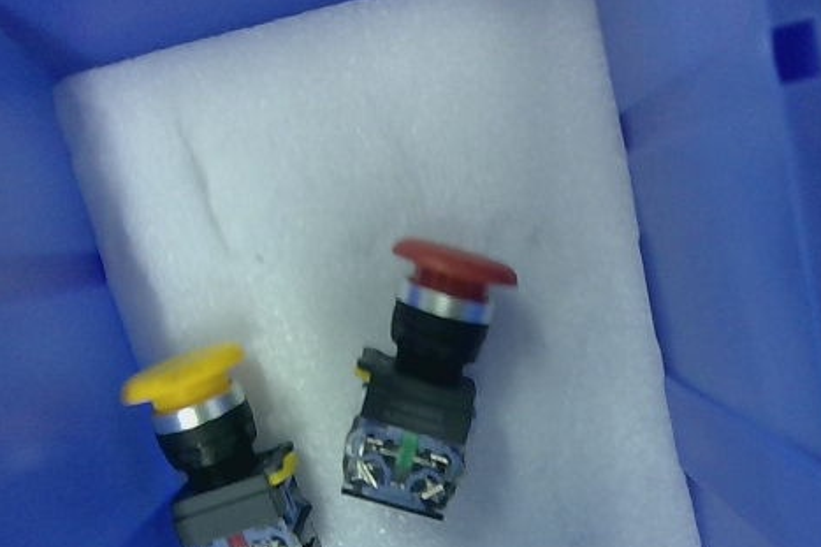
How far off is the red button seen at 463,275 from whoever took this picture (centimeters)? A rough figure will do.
Its depth is about 23 cm.

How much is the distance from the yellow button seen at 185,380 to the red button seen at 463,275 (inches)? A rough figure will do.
Around 3 in, point to point.

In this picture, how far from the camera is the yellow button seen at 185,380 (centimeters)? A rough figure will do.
The depth is 23 cm.

